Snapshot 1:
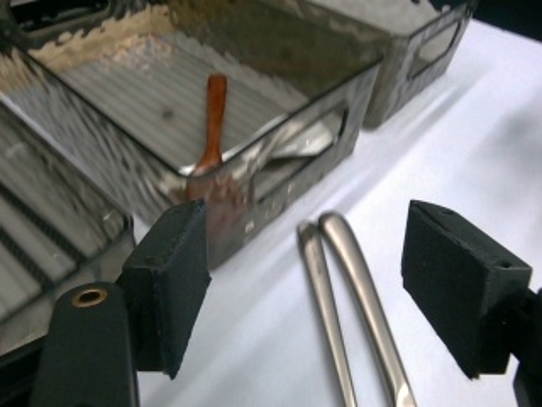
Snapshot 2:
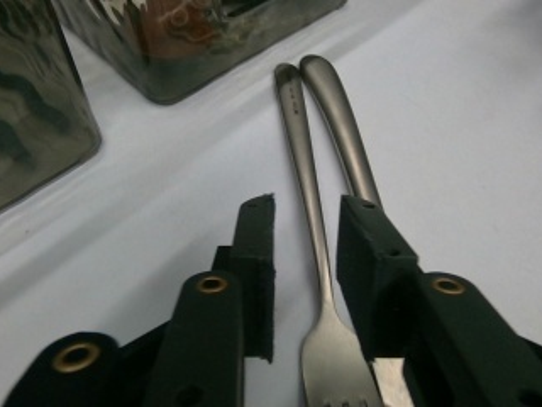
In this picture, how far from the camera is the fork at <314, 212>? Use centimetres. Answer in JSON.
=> {"answer_cm": 15}
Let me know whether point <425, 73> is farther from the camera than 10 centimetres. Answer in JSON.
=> {"answer": true}
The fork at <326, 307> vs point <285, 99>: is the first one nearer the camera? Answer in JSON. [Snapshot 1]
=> {"answer": true}
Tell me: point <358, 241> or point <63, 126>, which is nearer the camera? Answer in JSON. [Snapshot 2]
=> {"answer": "point <358, 241>"}
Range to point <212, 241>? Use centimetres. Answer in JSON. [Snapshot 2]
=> {"answer_cm": 14}
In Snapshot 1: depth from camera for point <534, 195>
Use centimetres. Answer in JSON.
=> {"answer_cm": 26}
